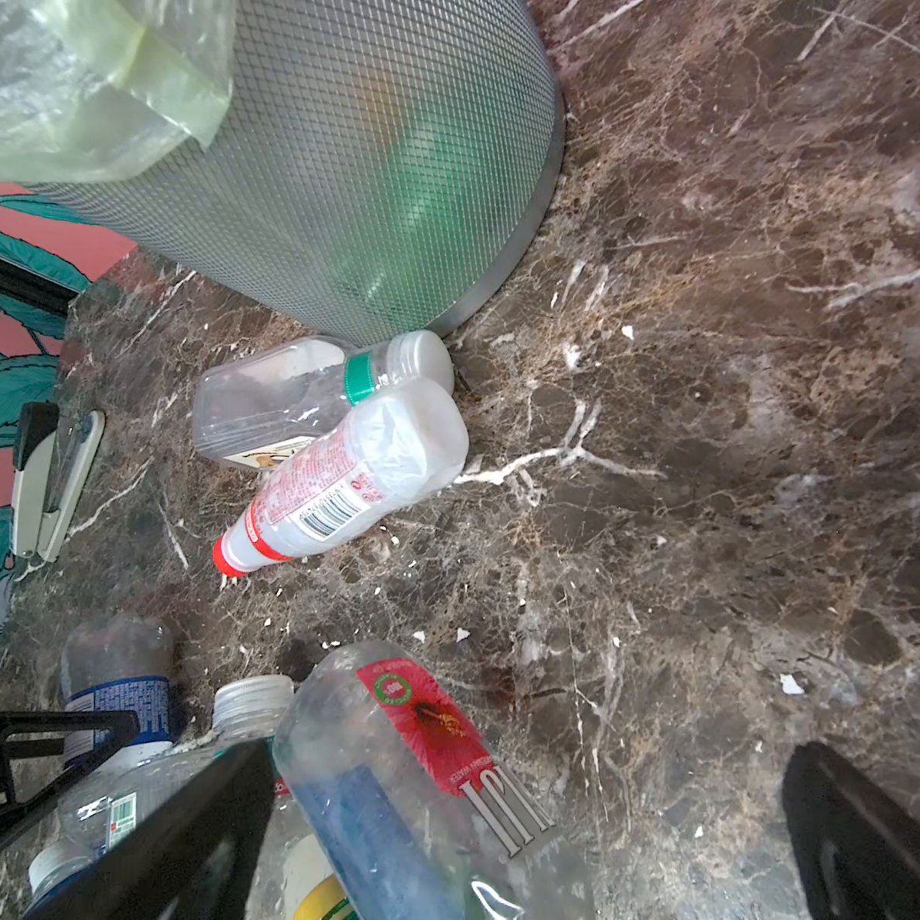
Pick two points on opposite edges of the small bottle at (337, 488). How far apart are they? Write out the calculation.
Actual span ≈ 5.0 cm
Edge pixels: (312, 443), (362, 532)
Span in the image = √((362 − 312)² + (532 − 443)²) = 102 px
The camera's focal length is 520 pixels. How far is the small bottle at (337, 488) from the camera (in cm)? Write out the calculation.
Depth = focal length × actual span ÷ span in the image = 520 × 5.0 ÷ 102 = 25.5 cm
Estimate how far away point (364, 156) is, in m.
0.215
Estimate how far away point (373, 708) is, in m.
0.207
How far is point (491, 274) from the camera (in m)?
0.291
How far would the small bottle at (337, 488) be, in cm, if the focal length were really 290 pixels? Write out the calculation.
Depth = focal length × actual span ÷ span in the image = 290 × 5.0 ÷ 102 = 14.2 cm
